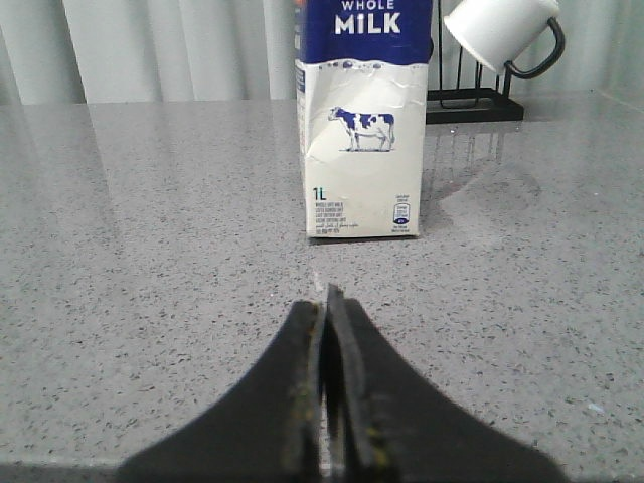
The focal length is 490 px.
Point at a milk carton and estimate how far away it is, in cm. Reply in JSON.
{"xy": [363, 49], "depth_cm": 27.3}
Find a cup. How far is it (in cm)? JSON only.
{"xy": [495, 30], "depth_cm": 51.1}
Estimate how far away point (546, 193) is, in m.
0.386
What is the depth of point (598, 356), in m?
0.221
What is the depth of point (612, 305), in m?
0.254
